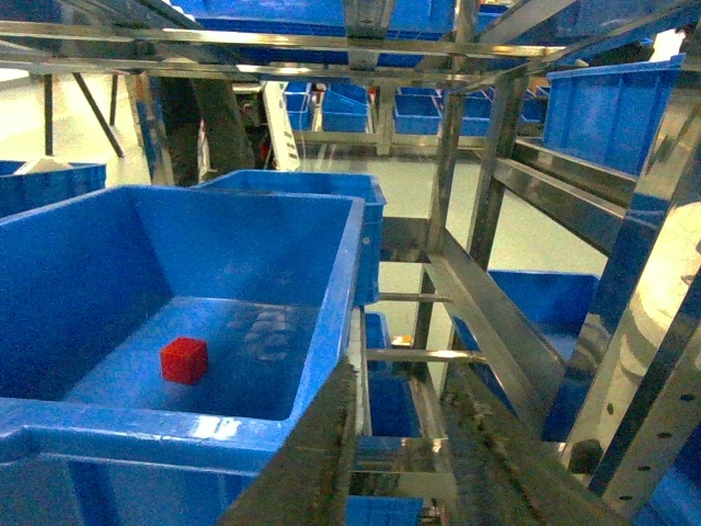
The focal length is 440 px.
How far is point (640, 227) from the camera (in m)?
0.297
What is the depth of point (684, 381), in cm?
38.3
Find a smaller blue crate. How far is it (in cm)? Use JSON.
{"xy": [33, 191], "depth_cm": 82.7}
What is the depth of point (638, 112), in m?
0.689
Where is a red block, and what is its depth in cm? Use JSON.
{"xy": [183, 356], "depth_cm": 46.3}
